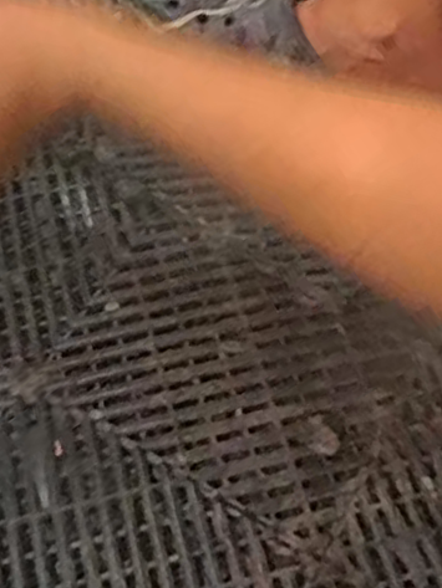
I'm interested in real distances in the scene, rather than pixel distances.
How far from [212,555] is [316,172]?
0.261m

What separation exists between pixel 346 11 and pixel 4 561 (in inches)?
15.38

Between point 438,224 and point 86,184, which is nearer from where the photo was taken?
point 438,224

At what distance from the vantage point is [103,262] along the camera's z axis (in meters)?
0.557

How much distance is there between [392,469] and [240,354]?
114 mm

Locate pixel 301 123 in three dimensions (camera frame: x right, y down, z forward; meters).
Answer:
(0.030, -0.065, 0.311)

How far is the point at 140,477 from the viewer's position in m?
0.484

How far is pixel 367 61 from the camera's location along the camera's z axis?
53.9cm

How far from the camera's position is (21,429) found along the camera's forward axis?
1.624 feet

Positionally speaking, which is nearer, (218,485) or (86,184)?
(218,485)

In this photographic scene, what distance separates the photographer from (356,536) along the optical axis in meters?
0.477

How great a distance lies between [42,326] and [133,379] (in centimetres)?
7.3

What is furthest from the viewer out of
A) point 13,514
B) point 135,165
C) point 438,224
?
point 135,165

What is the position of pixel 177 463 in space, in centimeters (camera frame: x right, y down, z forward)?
(-2.7, 10.0, 48.8)

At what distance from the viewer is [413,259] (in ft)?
0.907

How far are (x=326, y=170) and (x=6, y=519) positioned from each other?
0.293 metres

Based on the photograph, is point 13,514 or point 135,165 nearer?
point 13,514

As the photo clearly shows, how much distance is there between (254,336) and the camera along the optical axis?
1.765 feet

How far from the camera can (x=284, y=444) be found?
1.635ft

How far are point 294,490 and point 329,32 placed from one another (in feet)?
0.948

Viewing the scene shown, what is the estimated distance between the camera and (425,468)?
502mm

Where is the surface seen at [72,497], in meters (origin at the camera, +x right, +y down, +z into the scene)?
(-0.087, 0.119, 0.475)

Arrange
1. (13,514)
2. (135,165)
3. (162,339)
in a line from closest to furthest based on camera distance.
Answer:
(13,514), (162,339), (135,165)
